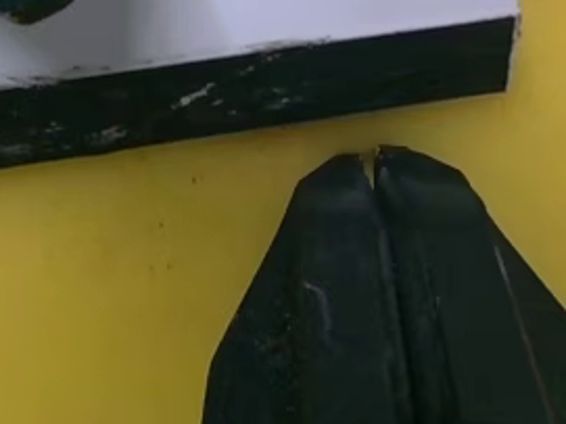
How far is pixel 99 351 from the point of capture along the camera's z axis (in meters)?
0.09

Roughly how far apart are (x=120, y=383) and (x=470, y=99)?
0.174ft

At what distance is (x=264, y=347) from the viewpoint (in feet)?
0.23

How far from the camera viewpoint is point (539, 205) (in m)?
0.10

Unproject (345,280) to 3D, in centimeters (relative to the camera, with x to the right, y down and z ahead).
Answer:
(0.5, 0.6, 7.2)

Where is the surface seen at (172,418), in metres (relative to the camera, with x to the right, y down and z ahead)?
(-0.012, 0.022, 0.090)

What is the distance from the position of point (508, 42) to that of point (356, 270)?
0.04 meters

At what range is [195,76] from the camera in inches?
3.58

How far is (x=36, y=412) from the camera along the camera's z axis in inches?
3.56

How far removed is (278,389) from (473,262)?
2.2 cm

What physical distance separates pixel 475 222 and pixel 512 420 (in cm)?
2.3

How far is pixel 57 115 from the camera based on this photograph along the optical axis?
0.09 metres

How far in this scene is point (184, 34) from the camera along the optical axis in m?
0.09

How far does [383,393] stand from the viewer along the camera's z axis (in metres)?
0.06

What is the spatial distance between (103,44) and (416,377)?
4.9 cm

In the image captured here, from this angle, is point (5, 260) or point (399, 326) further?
point (5, 260)

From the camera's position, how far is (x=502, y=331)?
0.07 meters

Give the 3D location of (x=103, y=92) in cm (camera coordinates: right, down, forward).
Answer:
(-2.0, -1.3, 9.1)

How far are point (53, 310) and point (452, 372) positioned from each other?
4.8 centimetres
